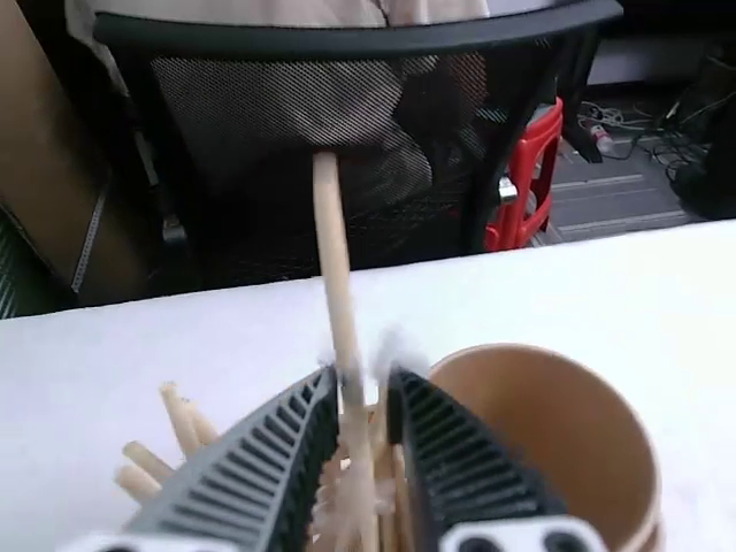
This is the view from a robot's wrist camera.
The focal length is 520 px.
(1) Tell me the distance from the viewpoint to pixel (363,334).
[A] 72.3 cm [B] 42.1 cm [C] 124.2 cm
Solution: [B] 42.1 cm
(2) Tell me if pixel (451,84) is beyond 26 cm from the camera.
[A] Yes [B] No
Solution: [A] Yes
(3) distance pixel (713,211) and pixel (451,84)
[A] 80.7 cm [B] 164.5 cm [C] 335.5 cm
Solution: [B] 164.5 cm
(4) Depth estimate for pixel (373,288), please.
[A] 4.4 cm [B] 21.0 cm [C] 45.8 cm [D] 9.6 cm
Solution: [C] 45.8 cm
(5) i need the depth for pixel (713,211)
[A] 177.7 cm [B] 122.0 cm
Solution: [A] 177.7 cm
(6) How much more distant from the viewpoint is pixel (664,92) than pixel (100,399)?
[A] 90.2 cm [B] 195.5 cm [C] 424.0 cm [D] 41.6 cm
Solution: [B] 195.5 cm
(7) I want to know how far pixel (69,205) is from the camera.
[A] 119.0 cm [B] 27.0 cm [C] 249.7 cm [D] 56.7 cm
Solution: [A] 119.0 cm
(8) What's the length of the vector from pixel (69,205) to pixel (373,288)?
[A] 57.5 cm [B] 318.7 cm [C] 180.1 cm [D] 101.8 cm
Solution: [D] 101.8 cm
